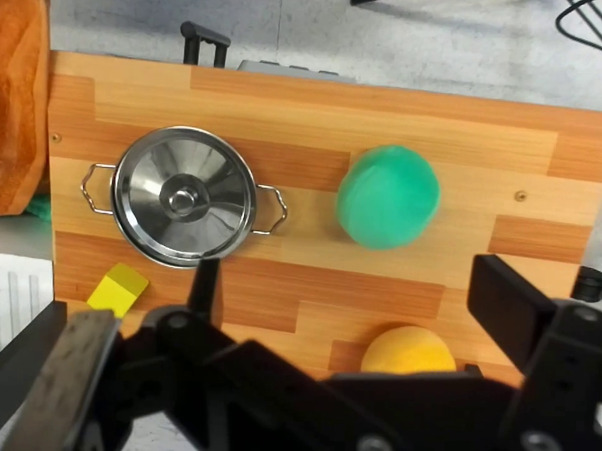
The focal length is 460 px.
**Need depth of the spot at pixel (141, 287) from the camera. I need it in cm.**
34.7

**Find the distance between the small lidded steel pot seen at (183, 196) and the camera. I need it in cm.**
32.2

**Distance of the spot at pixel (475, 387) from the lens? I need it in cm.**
9.5

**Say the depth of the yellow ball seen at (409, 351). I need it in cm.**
33.9

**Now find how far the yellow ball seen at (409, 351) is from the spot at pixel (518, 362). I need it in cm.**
21.2

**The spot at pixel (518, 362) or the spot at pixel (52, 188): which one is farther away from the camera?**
spot at pixel (52, 188)

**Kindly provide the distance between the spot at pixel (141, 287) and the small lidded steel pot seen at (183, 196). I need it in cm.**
8.3

